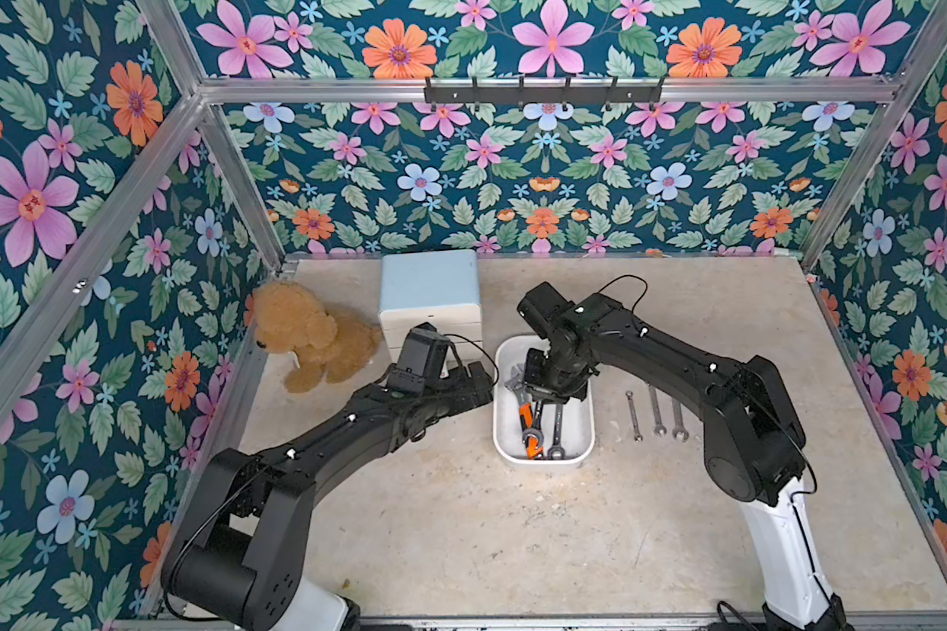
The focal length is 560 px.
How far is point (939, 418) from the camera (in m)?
0.905
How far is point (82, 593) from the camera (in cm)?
73.7
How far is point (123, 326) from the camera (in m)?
0.816
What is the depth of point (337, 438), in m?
0.559
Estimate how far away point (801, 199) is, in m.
1.161
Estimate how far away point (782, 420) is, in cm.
57.6
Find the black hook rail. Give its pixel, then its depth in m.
(568, 94), 0.940 m
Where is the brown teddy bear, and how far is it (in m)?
(324, 341), 0.922 m
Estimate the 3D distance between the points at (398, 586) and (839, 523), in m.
0.679
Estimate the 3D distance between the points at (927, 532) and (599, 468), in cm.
53.7
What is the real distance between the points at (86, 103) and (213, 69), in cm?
24.2
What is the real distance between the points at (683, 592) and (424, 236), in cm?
83.3
